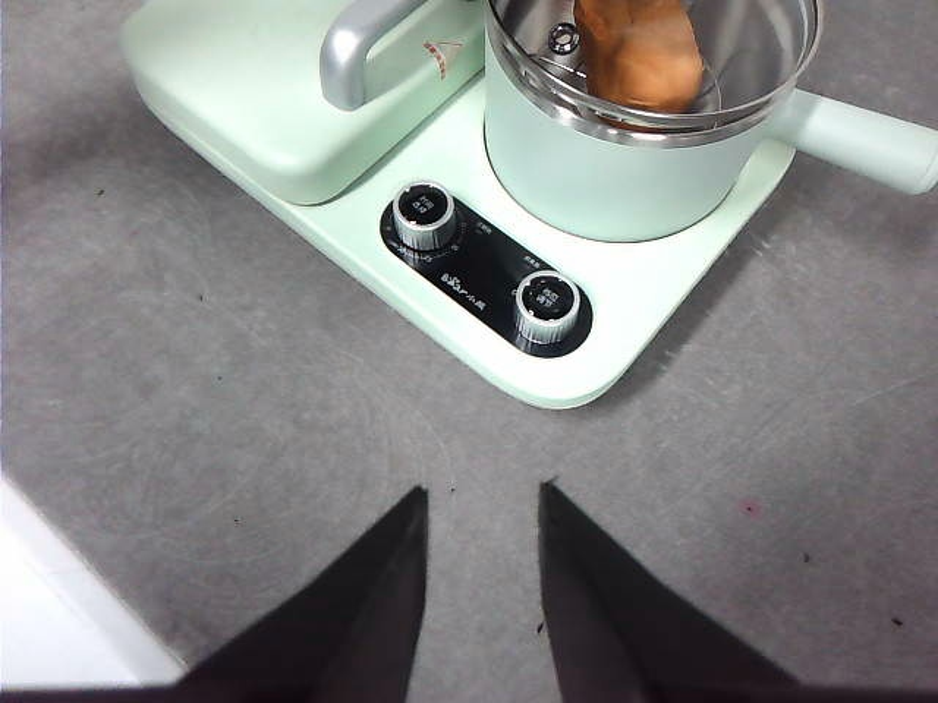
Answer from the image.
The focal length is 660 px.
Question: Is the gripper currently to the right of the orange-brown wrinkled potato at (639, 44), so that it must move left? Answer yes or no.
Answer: no

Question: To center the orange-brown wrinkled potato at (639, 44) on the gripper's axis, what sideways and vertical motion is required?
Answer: 76 millimetres to the right; 93 millimetres up

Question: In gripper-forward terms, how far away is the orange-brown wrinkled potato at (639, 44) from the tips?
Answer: roughly 246 millimetres

